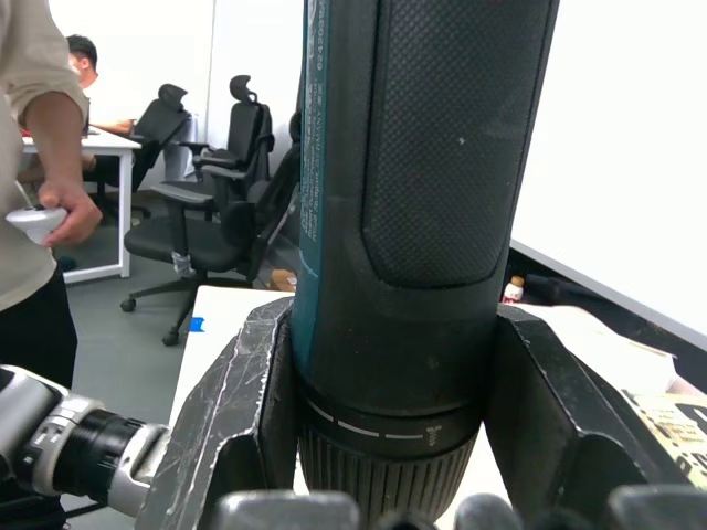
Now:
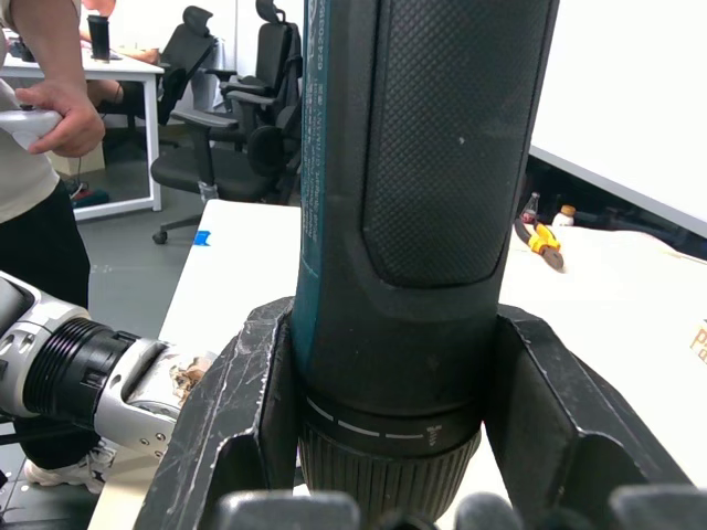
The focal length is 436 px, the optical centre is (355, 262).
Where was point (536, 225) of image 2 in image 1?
hidden
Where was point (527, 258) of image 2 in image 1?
hidden
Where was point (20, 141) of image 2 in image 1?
[32, 237]
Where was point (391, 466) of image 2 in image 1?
on the gripper
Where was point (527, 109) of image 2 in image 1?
on the gripper
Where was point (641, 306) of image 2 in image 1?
hidden
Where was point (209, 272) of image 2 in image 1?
[207, 358]
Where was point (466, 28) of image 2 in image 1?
on the gripper
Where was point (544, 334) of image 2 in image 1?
on the gripper
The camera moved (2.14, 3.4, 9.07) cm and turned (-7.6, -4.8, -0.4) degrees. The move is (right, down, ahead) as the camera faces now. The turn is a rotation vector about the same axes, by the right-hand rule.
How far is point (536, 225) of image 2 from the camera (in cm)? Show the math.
Match in image 1: hidden, so can't triangulate
Depth ≈ 69.9 cm
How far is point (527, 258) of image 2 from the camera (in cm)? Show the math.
Match in image 1: hidden, so can't triangulate
Depth ≈ 62.1 cm
